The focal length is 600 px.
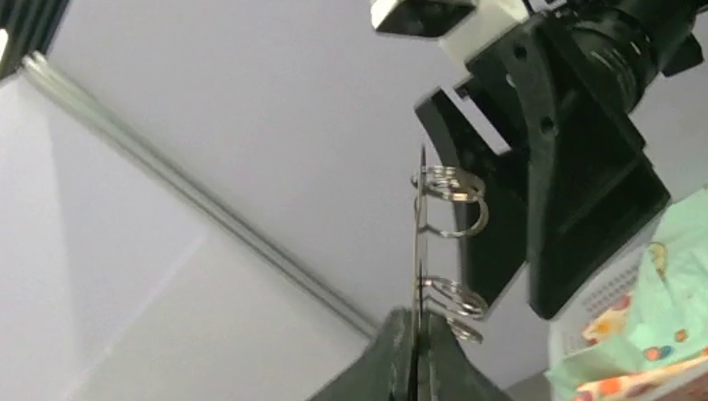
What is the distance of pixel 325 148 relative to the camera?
91.9 cm

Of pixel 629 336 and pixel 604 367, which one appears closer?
pixel 604 367

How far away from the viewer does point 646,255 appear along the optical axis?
781 millimetres

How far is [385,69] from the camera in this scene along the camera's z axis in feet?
2.69

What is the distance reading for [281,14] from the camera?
825 millimetres

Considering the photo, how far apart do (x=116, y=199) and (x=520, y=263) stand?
784mm

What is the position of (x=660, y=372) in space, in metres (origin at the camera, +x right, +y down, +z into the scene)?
(0.337, 0.189, 0.611)

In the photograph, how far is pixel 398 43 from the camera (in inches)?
31.32

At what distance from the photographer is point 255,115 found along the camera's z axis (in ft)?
3.03

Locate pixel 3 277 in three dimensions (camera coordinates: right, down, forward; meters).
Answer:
(-0.441, 0.099, 0.800)

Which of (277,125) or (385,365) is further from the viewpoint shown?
(277,125)

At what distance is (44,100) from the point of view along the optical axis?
3.206 feet

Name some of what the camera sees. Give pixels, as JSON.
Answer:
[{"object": "keyring", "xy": [479, 191]}]

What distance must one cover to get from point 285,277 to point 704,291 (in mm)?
664

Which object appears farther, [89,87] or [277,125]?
[89,87]

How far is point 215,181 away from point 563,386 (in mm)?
634

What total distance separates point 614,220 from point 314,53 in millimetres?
647

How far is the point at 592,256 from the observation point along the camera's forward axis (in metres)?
0.24
